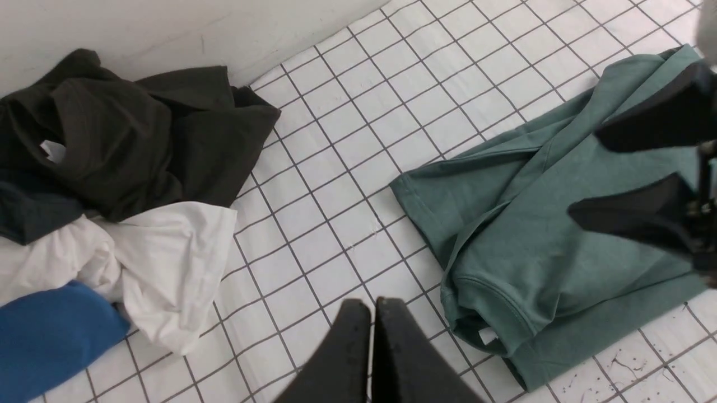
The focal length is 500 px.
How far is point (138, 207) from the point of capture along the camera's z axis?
1.700ft

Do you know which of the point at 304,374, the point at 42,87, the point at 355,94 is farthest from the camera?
the point at 355,94

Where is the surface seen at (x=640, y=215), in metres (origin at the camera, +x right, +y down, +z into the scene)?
(0.137, 0.004, 0.250)

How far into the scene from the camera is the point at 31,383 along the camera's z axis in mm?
520

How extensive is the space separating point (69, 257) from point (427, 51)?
0.443 m

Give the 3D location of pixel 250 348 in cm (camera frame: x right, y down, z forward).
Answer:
(-10.8, 13.8, 49.6)

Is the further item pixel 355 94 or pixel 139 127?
pixel 355 94

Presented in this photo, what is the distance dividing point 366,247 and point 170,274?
0.202m

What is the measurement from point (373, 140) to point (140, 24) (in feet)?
0.868

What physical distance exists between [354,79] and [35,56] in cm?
32.6

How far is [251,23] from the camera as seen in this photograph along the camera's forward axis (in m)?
0.573

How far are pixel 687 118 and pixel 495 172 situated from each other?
0.820 ft

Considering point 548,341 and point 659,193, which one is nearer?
point 659,193

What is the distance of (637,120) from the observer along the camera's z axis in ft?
0.967

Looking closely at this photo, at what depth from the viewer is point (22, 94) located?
1.508 feet

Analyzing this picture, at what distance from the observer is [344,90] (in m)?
0.606

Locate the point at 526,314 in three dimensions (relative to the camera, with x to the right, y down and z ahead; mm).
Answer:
(133, 86, 409)

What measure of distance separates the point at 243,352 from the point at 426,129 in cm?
30.6

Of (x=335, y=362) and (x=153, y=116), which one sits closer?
(x=335, y=362)

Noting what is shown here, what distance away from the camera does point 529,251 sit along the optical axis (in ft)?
1.499

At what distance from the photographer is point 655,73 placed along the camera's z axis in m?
0.519

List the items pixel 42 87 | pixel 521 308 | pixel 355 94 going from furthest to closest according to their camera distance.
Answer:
pixel 355 94 → pixel 42 87 → pixel 521 308

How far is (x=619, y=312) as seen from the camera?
0.437 m
